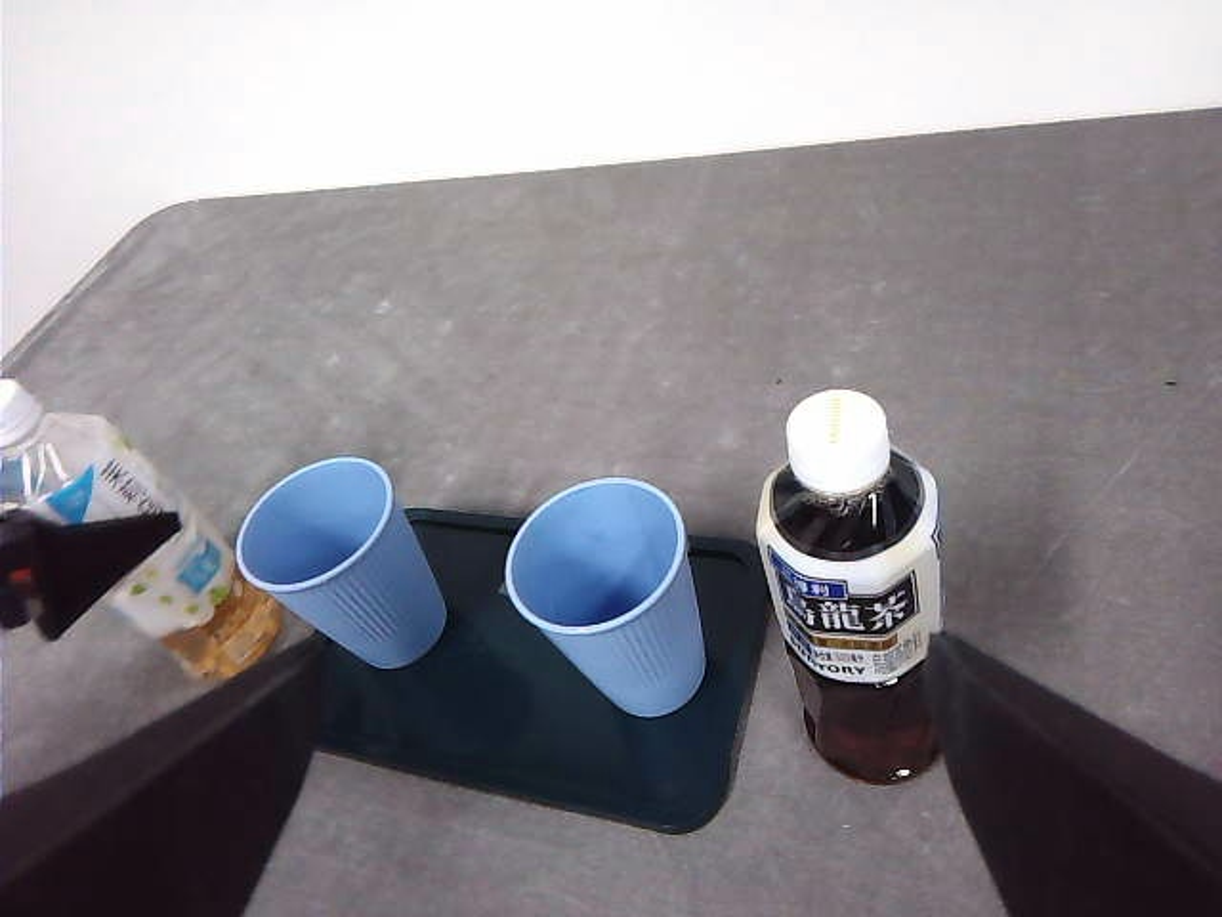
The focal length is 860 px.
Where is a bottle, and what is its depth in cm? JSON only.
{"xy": [846, 526], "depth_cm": 27.2}
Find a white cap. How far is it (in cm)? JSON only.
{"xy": [837, 438], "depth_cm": 26.2}
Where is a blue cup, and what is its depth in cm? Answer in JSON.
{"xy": [329, 543], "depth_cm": 47.6}
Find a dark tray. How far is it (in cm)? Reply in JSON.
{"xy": [493, 715], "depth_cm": 45.3}
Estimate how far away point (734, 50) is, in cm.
69.7
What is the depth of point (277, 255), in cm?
83.7
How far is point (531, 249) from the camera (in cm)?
73.8
